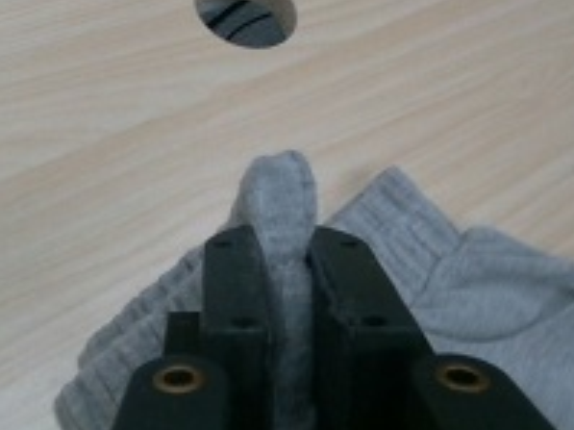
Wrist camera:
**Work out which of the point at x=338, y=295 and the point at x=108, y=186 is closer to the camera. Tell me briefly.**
The point at x=338, y=295 is closer to the camera.

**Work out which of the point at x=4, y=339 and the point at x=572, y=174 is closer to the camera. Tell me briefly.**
The point at x=4, y=339 is closer to the camera.

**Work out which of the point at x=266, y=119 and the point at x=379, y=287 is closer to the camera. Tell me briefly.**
The point at x=379, y=287 is closer to the camera.

